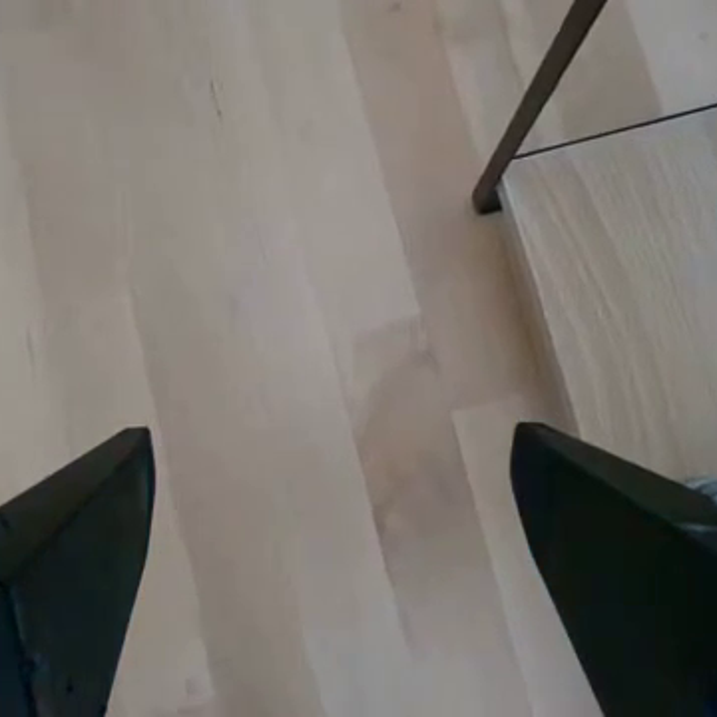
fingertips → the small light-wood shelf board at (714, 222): 0.245 m
